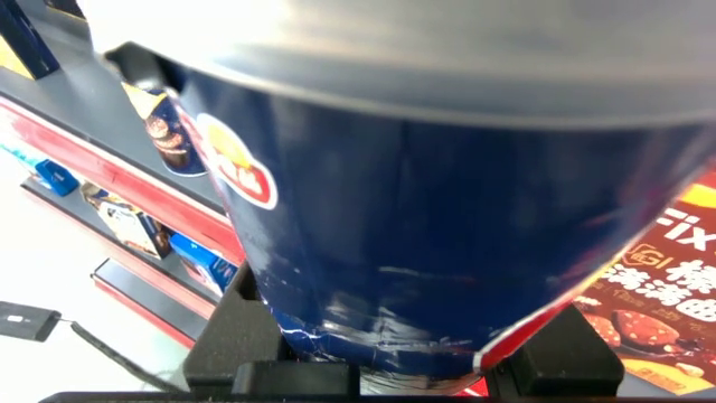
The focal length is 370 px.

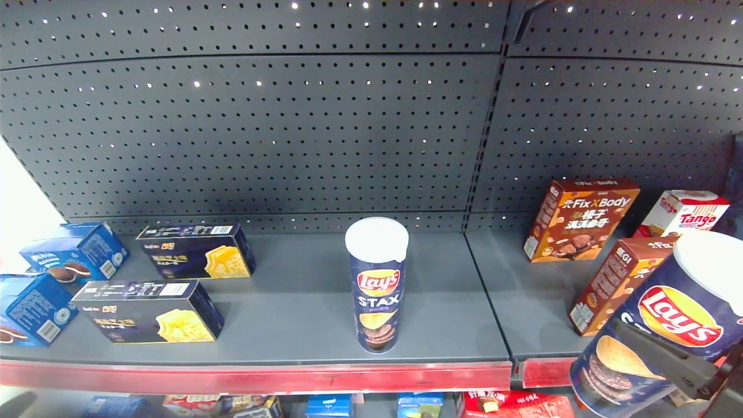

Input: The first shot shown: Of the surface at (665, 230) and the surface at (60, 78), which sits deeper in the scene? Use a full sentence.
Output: Between the surface at (60, 78) and the surface at (665, 230), the one that lies farther from the camera is the surface at (60, 78).
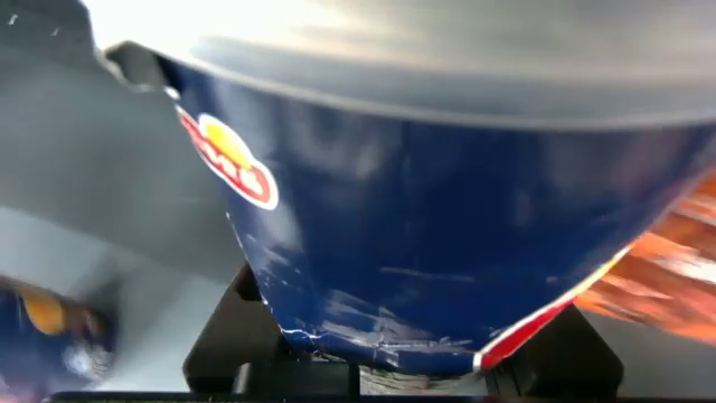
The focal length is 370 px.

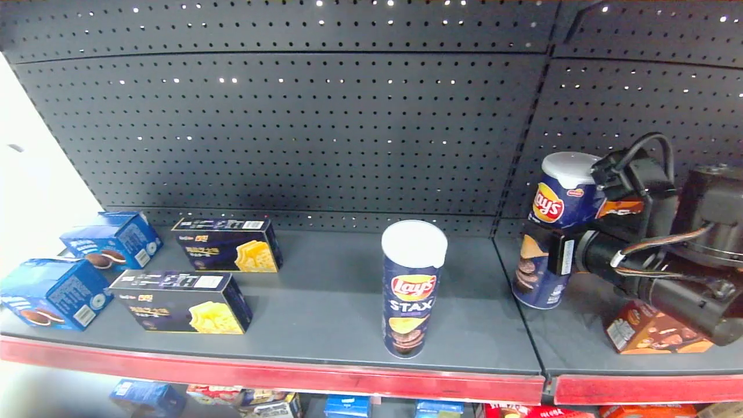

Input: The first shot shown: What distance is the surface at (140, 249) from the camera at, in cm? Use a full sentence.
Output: Relative to the camera, the surface at (140, 249) sits at a depth of 72.9 cm.
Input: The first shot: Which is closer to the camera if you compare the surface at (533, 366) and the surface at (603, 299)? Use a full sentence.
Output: Between the surface at (533, 366) and the surface at (603, 299), the one closer to the camera is the surface at (533, 366).
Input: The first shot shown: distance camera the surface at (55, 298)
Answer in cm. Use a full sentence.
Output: The surface at (55, 298) lies at roughly 117.9 cm from the camera.
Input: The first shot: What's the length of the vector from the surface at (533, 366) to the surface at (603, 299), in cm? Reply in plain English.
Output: Straight-line distance, the surface at (533, 366) to the surface at (603, 299): 18.3 cm.
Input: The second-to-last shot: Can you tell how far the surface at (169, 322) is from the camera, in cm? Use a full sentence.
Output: The distance between the lens and the surface at (169, 322) is 29.2 cm.
